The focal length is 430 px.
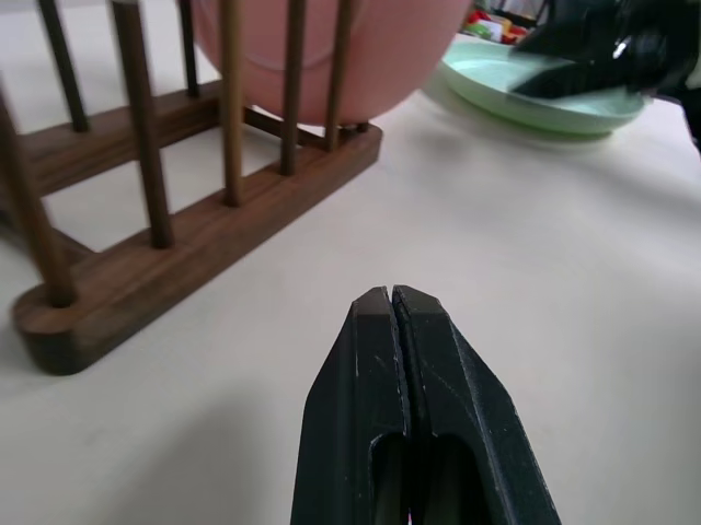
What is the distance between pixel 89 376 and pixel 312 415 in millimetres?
108

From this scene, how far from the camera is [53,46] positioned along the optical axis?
190 millimetres

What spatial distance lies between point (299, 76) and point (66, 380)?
14.3 centimetres

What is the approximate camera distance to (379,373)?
2.57 inches

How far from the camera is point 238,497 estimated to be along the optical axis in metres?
0.11

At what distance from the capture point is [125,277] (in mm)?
147

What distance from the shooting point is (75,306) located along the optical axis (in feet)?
0.43

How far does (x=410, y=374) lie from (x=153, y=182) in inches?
4.47

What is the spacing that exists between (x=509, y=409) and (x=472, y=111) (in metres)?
0.37

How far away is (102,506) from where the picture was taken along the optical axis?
0.11 metres

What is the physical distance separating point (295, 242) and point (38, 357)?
0.365ft

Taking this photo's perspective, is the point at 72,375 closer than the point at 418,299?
No

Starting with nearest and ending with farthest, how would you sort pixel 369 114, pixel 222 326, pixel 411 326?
pixel 411 326
pixel 222 326
pixel 369 114

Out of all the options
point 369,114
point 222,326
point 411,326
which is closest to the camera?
point 411,326

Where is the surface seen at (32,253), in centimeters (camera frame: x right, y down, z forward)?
(-8.8, -0.3, 11.9)

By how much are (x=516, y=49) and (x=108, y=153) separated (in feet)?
0.89

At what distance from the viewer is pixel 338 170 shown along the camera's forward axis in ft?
0.79

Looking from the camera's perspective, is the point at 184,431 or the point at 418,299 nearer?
the point at 418,299

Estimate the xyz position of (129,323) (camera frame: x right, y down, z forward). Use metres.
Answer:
(-0.076, 0.020, 0.147)

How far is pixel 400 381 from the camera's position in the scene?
0.216 ft

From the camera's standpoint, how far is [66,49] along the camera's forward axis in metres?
0.19

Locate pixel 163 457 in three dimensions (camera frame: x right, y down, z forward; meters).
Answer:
(-0.053, 0.055, 0.120)

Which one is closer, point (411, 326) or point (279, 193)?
point (411, 326)
